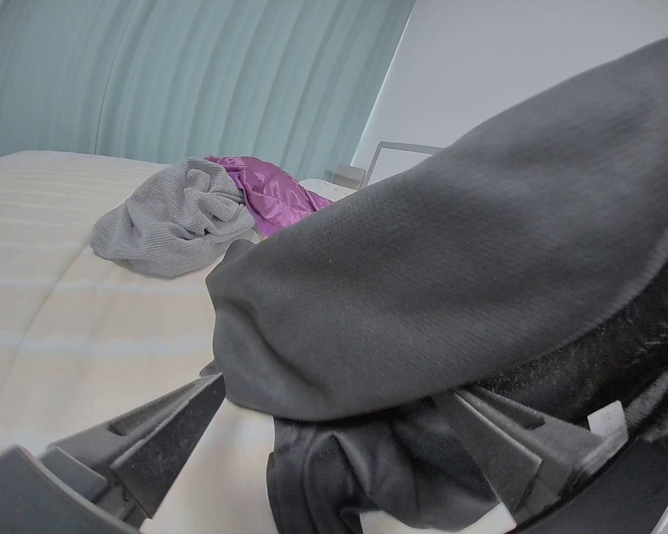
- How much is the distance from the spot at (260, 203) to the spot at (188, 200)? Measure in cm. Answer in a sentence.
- The direct distance between the spot at (260, 203) and the spot at (188, 200) works out to 12.2 centimeters.
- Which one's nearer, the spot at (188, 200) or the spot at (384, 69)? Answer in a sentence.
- Between the spot at (384, 69) and the spot at (188, 200), the nearer to the camera turns out to be the spot at (188, 200).
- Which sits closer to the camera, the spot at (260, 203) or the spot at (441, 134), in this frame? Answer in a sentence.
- Depth-wise, of the spot at (260, 203) and the spot at (441, 134), the nearer is the spot at (260, 203).
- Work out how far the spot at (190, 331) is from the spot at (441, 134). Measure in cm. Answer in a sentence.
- The segment joining the spot at (190, 331) and the spot at (441, 134) has a length of 121.4 centimeters.
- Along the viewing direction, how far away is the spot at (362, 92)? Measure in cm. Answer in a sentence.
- The z-distance from the camera to the spot at (362, 92) is 134.5 centimeters.
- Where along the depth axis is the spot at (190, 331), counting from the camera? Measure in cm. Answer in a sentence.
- In this image, the depth of the spot at (190, 331) is roughly 16.3 centimeters.
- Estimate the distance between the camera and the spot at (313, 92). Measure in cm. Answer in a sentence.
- The photo places the spot at (313, 92) at a depth of 122.9 centimeters.
